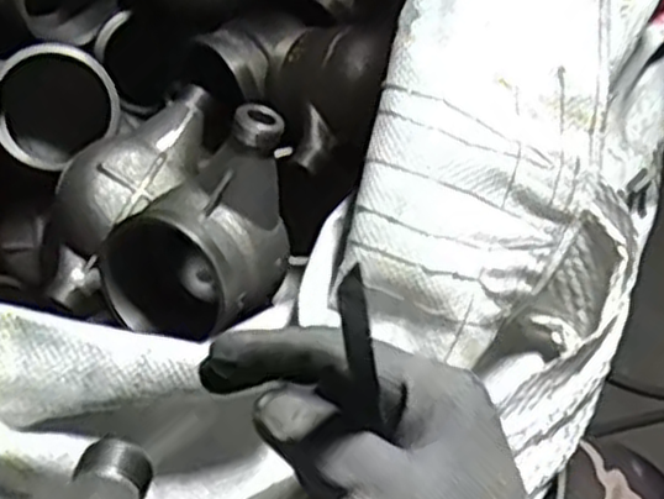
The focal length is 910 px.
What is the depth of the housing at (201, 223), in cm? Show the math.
Endpoints: (106, 297), (284, 123)
Actual size ≈ 12.7 cm
Size in pixels = √((284 − 106)² + (297 − 123)²) = 249 px
Distance from the camera = focal length × actual size ÷ size in pixels = 910 × 12.7 ÷ 249 = 46.4 cm
